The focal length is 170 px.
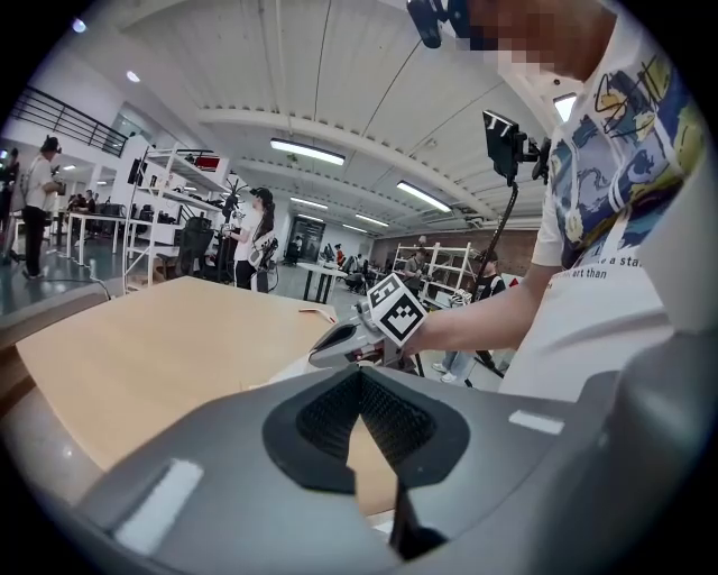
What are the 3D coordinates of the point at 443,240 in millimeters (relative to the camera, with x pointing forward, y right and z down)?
(4397, 2392, -1261)

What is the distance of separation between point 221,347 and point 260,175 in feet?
16.76

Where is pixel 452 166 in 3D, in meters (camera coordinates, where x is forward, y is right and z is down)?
(2.080, 1.436, -1.820)

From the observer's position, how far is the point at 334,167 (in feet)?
10.18

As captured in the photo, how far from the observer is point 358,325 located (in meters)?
0.27

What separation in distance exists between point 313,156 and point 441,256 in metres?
3.78

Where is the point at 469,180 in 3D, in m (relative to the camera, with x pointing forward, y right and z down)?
(2.234, 1.826, -1.741)

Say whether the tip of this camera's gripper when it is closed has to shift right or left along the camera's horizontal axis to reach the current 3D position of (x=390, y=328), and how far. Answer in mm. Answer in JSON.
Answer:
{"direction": "right", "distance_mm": 35}

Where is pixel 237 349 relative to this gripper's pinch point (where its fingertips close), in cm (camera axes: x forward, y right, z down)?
(32.6, -38.1, 14.4)

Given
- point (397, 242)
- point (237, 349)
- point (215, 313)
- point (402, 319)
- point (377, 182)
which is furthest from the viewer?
point (397, 242)

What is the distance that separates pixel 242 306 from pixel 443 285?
3.81 metres

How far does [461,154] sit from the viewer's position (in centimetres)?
173.4

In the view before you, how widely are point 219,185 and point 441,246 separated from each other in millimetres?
5310

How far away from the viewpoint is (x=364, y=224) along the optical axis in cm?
503.1

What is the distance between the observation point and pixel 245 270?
149.5 cm

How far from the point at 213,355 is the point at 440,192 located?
393.0 centimetres

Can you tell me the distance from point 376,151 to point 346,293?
3.59 meters

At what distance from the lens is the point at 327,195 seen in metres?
4.57

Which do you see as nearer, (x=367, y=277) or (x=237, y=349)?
(x=237, y=349)

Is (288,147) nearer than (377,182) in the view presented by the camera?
Yes

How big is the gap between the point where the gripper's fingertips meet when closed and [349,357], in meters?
0.14

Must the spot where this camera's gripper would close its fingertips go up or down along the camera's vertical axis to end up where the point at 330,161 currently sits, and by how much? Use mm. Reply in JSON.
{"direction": "up", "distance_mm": 1966}

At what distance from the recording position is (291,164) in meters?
3.19

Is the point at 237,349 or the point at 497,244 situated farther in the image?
the point at 497,244

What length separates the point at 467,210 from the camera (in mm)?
3219

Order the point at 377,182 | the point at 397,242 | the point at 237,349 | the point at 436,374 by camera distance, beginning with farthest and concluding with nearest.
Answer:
the point at 397,242 > the point at 377,182 > the point at 436,374 > the point at 237,349

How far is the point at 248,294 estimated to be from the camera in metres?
0.88
